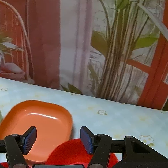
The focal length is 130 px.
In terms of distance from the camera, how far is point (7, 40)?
1.321ft

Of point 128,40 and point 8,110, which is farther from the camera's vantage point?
point 128,40

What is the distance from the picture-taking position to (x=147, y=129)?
30.5 centimetres

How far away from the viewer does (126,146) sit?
76mm

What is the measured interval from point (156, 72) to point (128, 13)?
18.5 centimetres

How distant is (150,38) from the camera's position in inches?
12.22

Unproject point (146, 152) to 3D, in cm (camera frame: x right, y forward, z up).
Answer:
(4.2, 6.8, -4.1)

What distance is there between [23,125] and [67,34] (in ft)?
0.904

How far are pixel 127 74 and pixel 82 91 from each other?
0.170m

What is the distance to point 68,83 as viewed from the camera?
461 millimetres

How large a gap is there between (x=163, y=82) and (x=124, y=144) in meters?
0.368

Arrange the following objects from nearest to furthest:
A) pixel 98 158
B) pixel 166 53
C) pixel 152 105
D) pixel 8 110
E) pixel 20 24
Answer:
pixel 98 158
pixel 8 110
pixel 166 53
pixel 20 24
pixel 152 105

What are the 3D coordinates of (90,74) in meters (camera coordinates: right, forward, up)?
(0.021, 0.419, 0.032)

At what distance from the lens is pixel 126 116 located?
0.339 m

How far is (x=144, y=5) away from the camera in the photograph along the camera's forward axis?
0.871ft

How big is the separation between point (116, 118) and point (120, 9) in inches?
11.24

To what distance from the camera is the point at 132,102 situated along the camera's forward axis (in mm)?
419

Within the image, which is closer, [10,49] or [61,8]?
[61,8]

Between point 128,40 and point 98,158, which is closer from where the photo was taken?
point 98,158

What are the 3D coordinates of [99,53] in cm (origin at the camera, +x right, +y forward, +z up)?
(4.7, 37.5, 9.1)

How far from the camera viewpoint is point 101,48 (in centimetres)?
36.5

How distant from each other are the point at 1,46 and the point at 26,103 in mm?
299

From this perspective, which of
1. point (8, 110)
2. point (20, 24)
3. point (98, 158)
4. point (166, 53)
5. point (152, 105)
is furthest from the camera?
point (152, 105)
